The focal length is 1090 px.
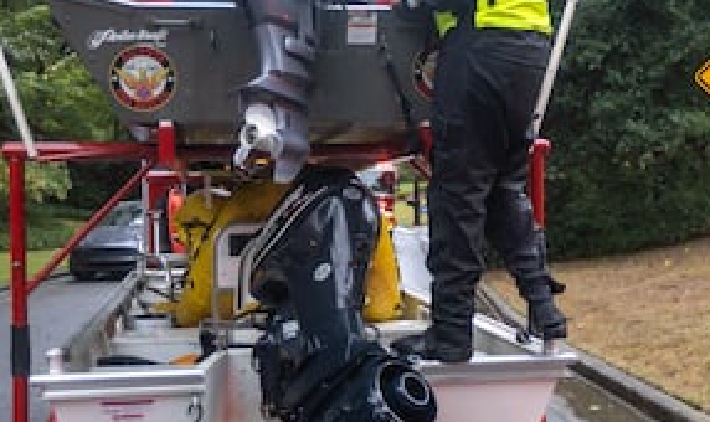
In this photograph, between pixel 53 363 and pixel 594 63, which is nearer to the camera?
pixel 53 363

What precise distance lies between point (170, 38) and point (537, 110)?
4.52ft

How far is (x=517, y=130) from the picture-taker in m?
3.96

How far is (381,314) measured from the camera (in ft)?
16.2

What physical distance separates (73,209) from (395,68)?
34318 millimetres

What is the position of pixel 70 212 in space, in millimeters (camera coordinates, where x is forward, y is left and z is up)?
(36293, 9547, -41)

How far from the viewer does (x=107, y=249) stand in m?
19.6

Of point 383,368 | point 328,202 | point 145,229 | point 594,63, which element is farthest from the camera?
point 594,63

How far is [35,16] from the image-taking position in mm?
20166

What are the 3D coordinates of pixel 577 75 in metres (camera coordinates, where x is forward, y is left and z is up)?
(16.84, -3.44, 2.10)

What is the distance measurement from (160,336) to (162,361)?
23 centimetres

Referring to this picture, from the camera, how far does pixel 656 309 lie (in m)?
12.0

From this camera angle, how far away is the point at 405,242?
6.99 metres

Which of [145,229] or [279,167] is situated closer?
[279,167]

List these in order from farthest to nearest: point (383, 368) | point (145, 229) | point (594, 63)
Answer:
point (594, 63), point (145, 229), point (383, 368)

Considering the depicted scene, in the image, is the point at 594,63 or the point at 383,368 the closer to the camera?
the point at 383,368

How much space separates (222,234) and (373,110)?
3.35 ft

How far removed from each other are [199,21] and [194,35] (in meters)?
0.06

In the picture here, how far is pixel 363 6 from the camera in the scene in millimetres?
4169

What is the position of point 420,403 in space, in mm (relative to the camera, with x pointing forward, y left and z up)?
(3378, -203, -596)

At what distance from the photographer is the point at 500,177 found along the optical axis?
4117 millimetres

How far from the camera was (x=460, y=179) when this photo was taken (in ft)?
12.9

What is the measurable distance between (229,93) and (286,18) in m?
0.35
